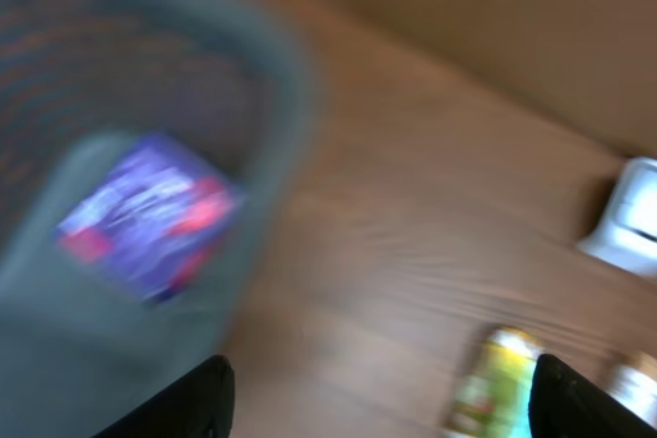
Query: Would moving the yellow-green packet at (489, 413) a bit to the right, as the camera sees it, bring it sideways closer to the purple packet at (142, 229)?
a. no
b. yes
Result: a.
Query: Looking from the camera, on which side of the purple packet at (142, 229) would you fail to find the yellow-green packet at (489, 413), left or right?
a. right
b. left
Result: b.
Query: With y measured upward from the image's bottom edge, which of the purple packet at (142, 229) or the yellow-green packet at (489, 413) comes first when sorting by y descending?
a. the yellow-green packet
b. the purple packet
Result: b.
